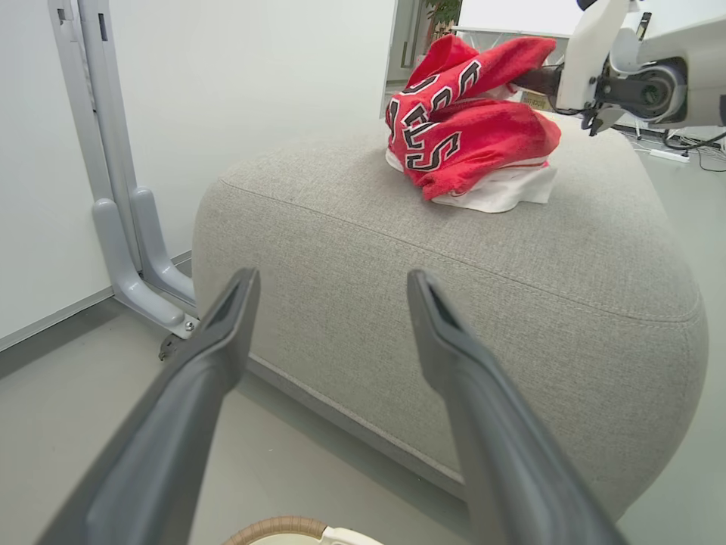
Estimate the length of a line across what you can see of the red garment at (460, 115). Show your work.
Real span ~ 14.3 cm
Edges: (385, 120), (535, 112)
Span in the image = sqrt((535 - 385)**2 + (120 - 112)**2) = 150 px
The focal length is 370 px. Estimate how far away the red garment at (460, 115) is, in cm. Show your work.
Depth = focal length * real span / span in the image = 370 * 14.3 / 150 = 35.3 cm
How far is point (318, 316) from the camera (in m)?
0.39
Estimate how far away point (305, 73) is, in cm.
92.5
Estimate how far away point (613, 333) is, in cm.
27.5
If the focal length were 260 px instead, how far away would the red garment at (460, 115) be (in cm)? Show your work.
Depth = focal length * real span / span in the image = 260 * 14.3 / 150 = 24.8 cm
